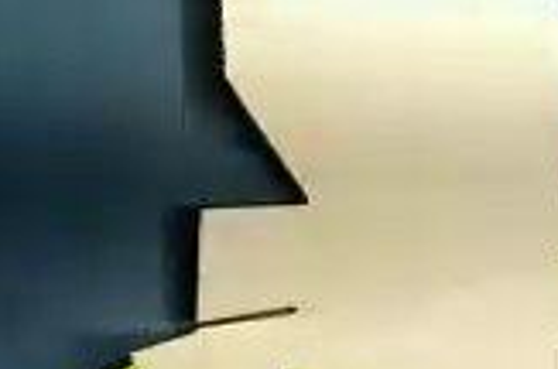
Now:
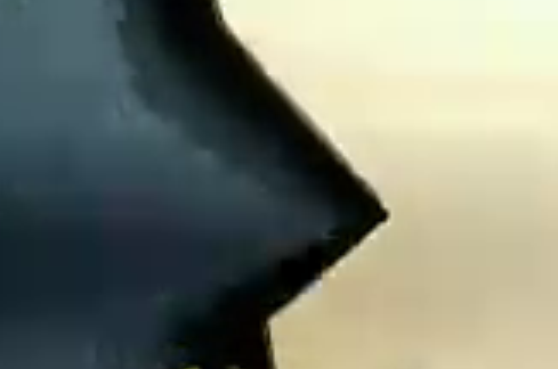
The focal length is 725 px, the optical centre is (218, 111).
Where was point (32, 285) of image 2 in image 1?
[108, 166]
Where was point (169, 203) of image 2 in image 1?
[182, 155]
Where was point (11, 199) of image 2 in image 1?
[109, 128]
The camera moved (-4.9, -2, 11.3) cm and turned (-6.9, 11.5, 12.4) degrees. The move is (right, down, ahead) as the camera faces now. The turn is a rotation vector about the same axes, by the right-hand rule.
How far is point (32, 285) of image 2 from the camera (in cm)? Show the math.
Same point in image 1: (108, 166)
Lens distortion: too large to triangulate
Depth by eye ≈ 8.9 cm
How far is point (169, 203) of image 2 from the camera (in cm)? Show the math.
Same point in image 1: (182, 155)
Lens distortion: small
Corrected for the turn = (182, 155) rotated by (6.9, -11.5, -12.4) degrees = (35, 91)
Parallax in x = 35 - 169 = -134 px
Pixels from centre = 35 - 218 = -183 px
Depth = (focal length * move right - pixels from centre * move ahead) / parallax = (725 * (-4.9) - (-183) * 11.3) / (-134) = (-3552.5 - (-2067.9)) / (-134) = -1484.6 / (-134) = 11.1 cm
